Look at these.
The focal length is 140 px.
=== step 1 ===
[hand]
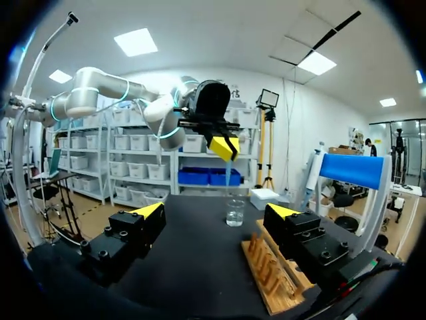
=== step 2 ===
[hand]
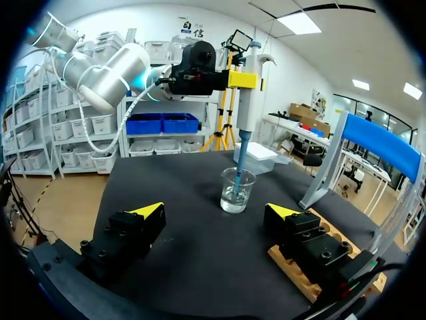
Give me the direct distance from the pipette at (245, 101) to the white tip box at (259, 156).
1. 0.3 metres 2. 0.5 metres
1

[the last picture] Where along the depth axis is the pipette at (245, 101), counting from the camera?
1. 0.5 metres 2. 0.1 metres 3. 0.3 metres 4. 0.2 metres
4

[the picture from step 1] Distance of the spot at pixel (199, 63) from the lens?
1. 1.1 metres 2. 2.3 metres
2

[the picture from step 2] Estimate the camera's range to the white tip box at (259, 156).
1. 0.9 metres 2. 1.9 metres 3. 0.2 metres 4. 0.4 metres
4

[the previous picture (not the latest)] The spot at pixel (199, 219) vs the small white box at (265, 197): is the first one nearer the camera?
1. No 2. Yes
2

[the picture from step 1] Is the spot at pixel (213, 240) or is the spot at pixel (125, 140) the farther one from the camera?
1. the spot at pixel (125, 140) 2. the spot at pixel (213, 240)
1

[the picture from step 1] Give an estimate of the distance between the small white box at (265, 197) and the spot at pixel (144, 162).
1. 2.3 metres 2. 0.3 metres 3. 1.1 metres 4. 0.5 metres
1

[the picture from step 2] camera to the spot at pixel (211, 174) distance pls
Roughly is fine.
0.4 metres

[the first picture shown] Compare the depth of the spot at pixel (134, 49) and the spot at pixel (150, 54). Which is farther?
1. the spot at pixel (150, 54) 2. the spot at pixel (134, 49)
1

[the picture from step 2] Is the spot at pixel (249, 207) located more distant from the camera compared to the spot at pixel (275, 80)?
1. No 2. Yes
1

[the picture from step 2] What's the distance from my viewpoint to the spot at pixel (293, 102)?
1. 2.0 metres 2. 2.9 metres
2

